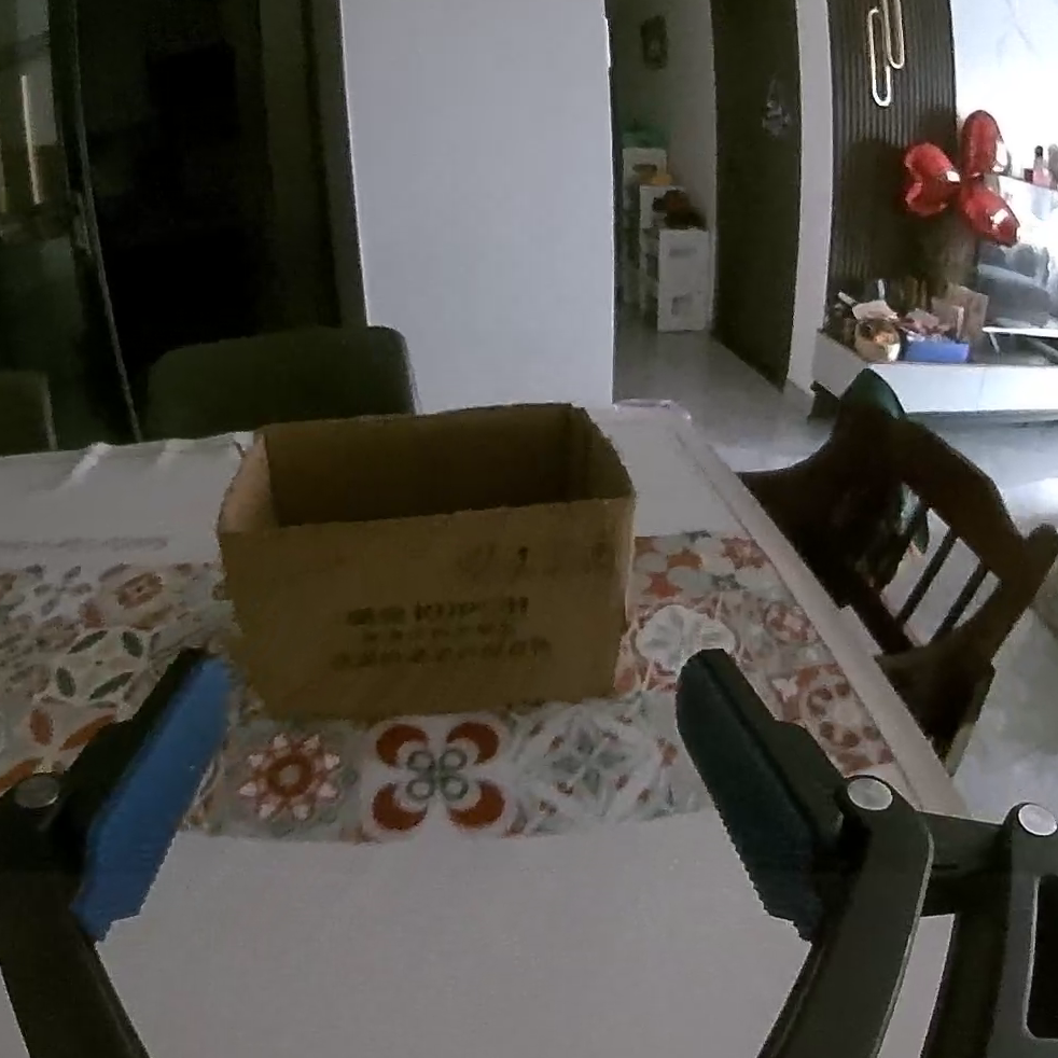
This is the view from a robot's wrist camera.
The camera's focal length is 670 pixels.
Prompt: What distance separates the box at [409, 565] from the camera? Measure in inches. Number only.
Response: 14.0

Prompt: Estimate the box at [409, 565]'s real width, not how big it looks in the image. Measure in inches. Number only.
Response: 9.0

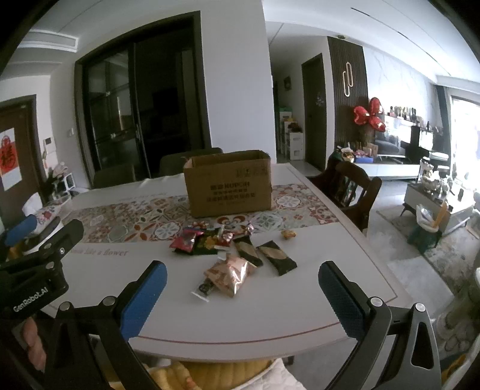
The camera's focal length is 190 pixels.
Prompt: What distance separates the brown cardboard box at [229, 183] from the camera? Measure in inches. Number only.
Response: 19.0

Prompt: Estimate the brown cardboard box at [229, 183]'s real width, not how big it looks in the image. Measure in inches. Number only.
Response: 8.9

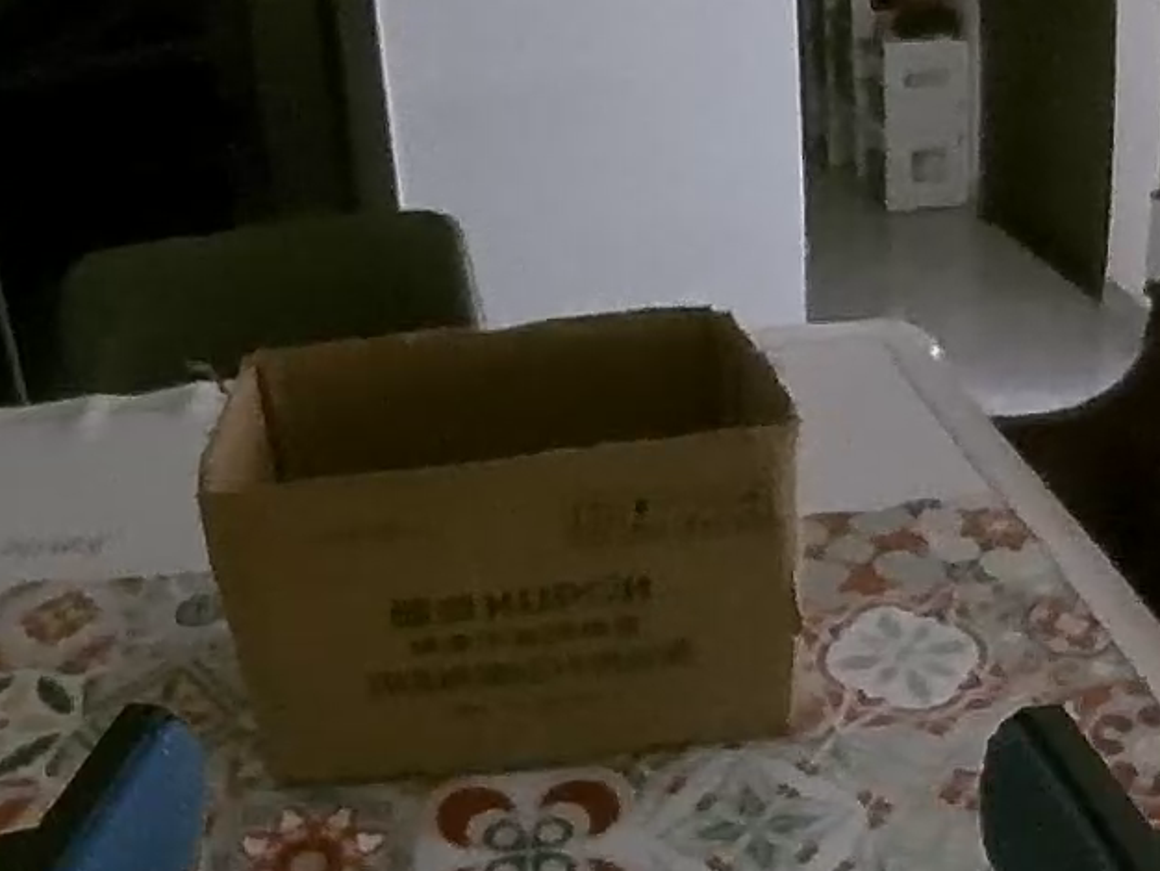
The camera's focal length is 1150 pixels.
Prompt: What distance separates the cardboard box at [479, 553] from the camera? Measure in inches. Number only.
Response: 16.9

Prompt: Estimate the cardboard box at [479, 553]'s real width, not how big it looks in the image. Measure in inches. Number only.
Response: 8.9

